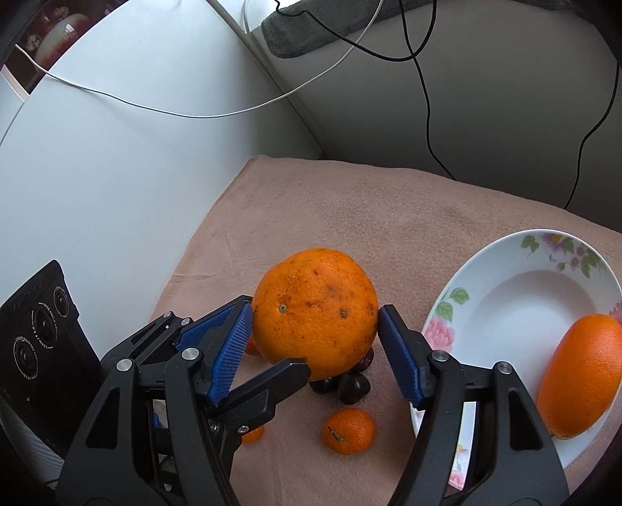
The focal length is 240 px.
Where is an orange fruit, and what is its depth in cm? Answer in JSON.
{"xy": [316, 303], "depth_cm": 10.6}
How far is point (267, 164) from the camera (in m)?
0.357
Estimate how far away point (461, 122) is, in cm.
24.5
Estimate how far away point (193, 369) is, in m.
0.066
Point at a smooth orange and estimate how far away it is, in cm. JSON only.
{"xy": [348, 431], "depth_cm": 11.9}
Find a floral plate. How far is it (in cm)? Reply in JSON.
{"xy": [510, 304], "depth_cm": 12.0}
